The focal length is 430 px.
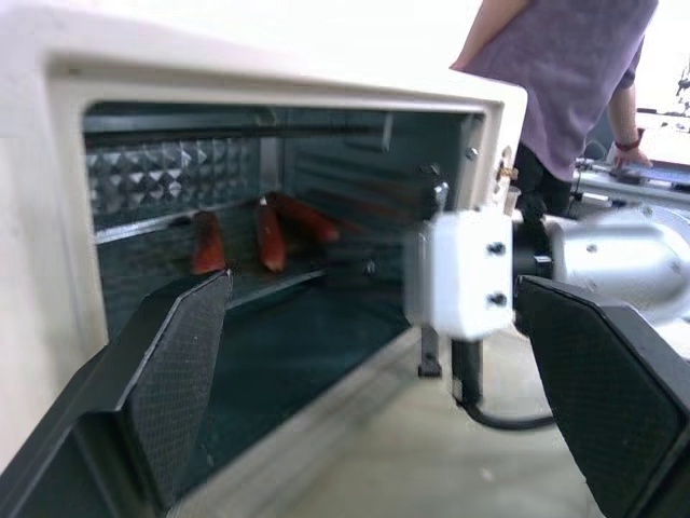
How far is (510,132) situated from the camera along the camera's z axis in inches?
12.06

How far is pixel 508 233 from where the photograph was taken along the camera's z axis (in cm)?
18.1

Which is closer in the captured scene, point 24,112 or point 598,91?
point 24,112

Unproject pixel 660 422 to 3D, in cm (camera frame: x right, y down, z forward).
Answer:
(4.5, 2.3, 6.0)

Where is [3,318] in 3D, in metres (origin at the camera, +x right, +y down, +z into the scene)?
(-0.083, 0.014, 0.102)

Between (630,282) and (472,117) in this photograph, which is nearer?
(630,282)

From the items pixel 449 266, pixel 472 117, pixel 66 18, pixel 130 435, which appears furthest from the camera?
pixel 472 117

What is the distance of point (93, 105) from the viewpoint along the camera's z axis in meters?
0.101

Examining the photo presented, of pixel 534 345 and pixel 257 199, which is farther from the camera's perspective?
pixel 257 199

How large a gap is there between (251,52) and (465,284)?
0.114 m

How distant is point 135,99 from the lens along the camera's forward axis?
106mm

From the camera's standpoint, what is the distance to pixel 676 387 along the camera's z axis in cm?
6.0

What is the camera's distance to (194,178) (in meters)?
0.386

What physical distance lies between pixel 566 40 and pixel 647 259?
36.21 inches

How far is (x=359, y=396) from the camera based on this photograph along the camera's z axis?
27.4 cm

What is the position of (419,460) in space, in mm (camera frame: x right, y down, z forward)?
(43, 115, 243)

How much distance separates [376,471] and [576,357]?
0.186m

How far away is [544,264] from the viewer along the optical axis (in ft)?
0.693

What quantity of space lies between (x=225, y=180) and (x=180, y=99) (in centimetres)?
30.6

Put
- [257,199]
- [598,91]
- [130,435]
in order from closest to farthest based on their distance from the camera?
[130,435] → [257,199] → [598,91]

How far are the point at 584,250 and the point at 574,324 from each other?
149mm

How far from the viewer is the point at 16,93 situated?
0.088m

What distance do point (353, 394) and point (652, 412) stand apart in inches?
8.88
